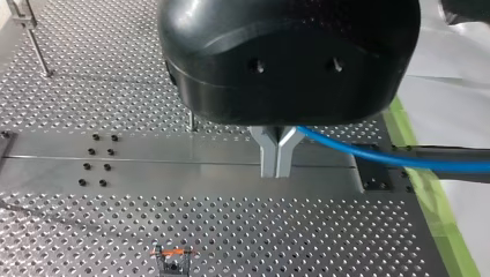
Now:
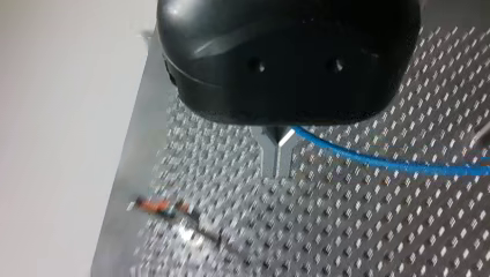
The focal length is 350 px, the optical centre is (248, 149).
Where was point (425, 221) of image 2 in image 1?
out of view
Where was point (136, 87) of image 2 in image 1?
out of view
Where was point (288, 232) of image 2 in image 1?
out of view
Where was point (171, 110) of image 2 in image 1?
out of view
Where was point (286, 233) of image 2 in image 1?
out of view
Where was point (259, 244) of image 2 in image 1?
out of view
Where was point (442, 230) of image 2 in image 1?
out of view
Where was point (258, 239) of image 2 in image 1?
out of view
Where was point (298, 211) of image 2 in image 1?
out of view
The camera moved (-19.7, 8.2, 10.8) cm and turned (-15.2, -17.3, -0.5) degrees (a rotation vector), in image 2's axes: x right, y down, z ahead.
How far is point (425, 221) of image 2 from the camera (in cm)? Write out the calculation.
Match in image 1: out of view, so can't triangulate
Depth by eye ~ 35.7 cm
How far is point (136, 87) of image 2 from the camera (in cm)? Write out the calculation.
Match in image 1: out of view, so can't triangulate
Depth by eye ~ 49.6 cm
